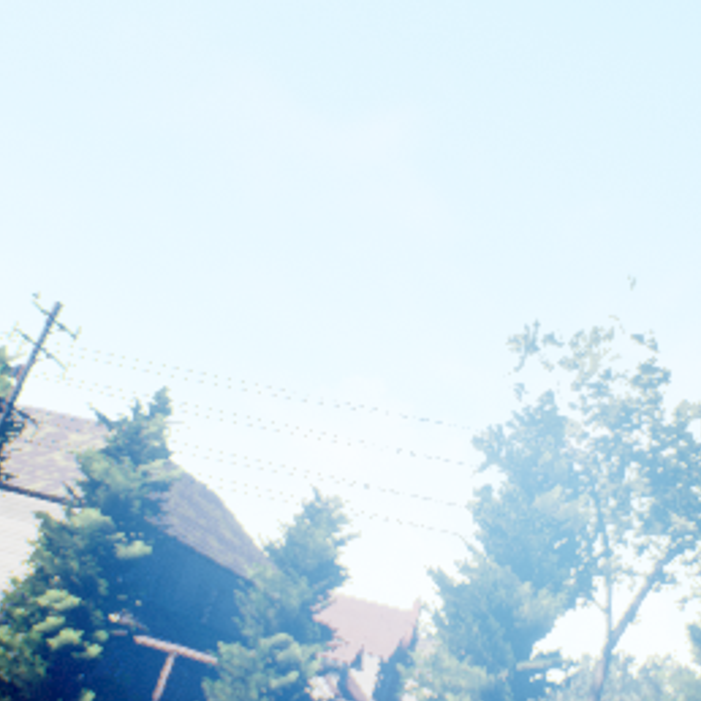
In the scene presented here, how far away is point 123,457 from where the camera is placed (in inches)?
933

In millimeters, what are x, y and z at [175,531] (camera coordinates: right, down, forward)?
(-6415, 7155, 34441)

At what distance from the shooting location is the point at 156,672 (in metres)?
34.7

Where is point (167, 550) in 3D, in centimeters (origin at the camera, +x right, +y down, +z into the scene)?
(-665, 780, 3405)

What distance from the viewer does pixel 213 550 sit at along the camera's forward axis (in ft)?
124

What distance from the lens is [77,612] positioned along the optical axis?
2306 centimetres

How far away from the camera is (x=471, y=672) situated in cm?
1887

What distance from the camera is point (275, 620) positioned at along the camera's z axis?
21525 mm

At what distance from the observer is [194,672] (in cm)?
3744

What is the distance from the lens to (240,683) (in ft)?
66.7

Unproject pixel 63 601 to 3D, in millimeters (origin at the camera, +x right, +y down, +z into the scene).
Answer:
(-6754, 6267, 22130)

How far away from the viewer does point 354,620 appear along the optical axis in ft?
224
